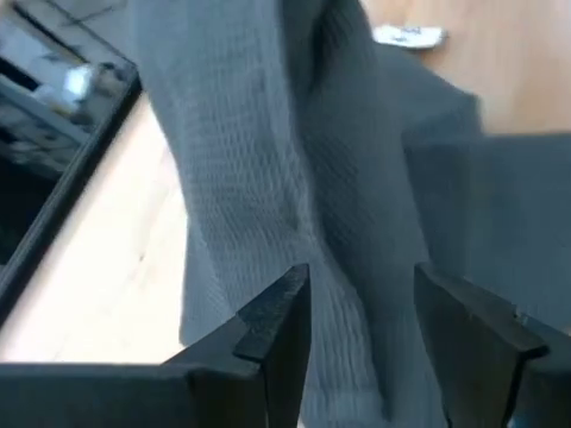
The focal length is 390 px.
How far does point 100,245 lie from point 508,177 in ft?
1.221

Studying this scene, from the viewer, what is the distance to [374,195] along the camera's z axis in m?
0.137

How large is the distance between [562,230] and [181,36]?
182 mm

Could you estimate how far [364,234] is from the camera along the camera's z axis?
0.445 feet

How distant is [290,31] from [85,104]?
3.410 metres

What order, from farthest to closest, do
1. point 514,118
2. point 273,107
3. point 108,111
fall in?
point 108,111, point 514,118, point 273,107

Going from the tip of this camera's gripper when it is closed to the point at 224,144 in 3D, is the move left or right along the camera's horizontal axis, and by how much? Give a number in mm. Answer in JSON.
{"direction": "left", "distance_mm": 42}

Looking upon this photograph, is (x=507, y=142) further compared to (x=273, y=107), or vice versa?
(x=507, y=142)

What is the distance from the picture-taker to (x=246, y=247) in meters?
0.144

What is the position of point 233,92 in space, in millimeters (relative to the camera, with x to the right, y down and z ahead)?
(-17, -41, 134)

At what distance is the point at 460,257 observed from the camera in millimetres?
181

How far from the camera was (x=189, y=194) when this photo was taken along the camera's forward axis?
0.149 meters

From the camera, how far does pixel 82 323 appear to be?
358 millimetres

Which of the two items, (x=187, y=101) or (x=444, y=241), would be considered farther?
(x=444, y=241)

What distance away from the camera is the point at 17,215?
2.099m

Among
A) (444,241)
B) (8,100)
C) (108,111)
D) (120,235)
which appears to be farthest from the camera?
(8,100)

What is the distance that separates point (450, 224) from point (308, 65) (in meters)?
0.109

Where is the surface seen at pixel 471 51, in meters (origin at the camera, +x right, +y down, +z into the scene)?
(0.136, -0.119, 0.269)

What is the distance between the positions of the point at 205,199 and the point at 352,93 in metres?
0.066

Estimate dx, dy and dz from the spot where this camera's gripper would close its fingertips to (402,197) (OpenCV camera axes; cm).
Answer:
(2.3, -2.6, 3.5)

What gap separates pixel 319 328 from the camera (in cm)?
13.1

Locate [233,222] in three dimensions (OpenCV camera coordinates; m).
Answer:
(-0.018, 0.003, 0.143)

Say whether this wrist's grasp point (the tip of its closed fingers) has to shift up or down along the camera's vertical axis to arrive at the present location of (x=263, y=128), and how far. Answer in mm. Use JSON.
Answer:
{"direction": "up", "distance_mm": 49}

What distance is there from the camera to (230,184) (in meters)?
0.139

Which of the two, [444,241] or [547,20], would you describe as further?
[547,20]

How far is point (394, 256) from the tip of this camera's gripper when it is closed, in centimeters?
3.8

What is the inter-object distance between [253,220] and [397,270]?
0.056m
